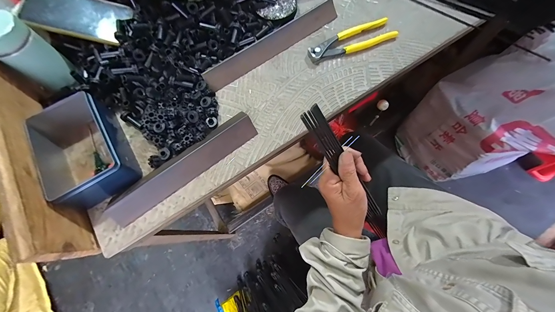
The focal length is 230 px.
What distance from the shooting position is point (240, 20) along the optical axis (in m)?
0.430

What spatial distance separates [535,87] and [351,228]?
758 mm

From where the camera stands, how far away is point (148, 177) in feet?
1.142

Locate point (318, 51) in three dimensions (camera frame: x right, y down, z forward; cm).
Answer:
(7.3, -18.6, 41.4)

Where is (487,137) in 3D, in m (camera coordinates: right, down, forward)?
(0.696, -0.062, 0.772)

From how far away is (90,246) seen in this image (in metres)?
0.329

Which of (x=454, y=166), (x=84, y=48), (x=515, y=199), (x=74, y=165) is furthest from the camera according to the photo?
(x=515, y=199)

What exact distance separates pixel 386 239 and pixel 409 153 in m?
0.832

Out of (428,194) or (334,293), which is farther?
(428,194)

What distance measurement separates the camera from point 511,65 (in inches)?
26.66

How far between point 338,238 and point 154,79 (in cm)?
38.9

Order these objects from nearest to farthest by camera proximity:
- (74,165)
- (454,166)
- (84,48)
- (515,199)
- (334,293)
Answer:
1. (334,293)
2. (74,165)
3. (84,48)
4. (454,166)
5. (515,199)

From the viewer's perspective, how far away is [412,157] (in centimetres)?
113.7

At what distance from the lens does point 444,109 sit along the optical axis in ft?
2.872

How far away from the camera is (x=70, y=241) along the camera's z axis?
0.297m

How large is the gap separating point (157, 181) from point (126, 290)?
106.2cm

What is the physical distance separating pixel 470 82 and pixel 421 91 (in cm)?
53.9

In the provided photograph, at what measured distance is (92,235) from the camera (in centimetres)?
34.0

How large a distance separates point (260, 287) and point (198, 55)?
0.897 meters

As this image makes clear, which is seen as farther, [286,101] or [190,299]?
[190,299]

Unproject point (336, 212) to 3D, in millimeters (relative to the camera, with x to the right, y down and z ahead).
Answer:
(78, 73, 305)

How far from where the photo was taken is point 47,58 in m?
0.389

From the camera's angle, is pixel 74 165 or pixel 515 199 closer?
pixel 74 165
